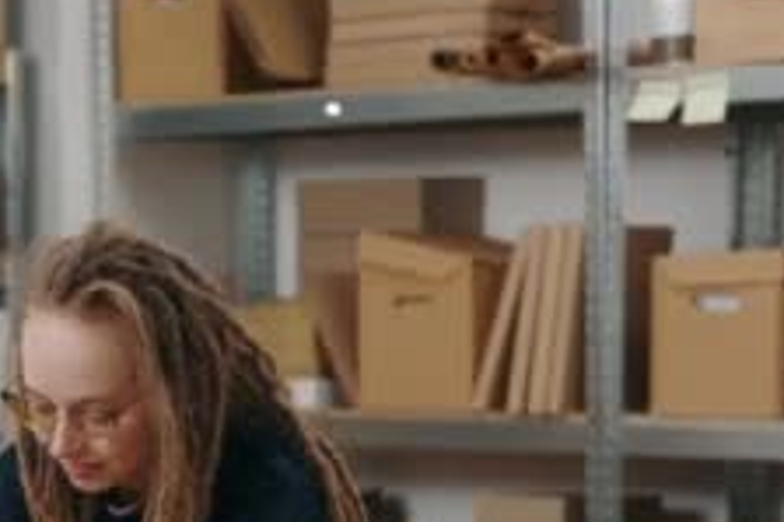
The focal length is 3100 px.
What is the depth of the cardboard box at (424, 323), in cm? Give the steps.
Opposite edges: (430, 235), (430, 414)
Physical span ≈ 28.6 cm
Span in the image = 414 - 235 = 179 px
Distance from the camera = focal length × physical span / span in the image = 3100 × 28.6 / 179 = 495.3 cm
